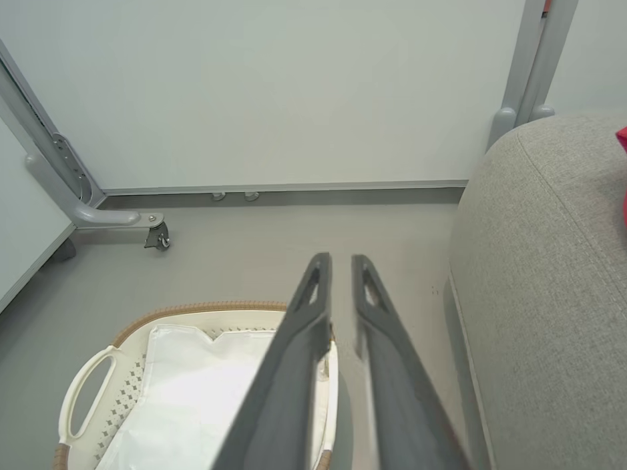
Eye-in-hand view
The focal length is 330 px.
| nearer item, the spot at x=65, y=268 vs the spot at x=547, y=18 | spot at x=547, y=18 |
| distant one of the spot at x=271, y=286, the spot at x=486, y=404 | spot at x=271, y=286 |
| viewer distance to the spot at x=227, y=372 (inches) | 19 |
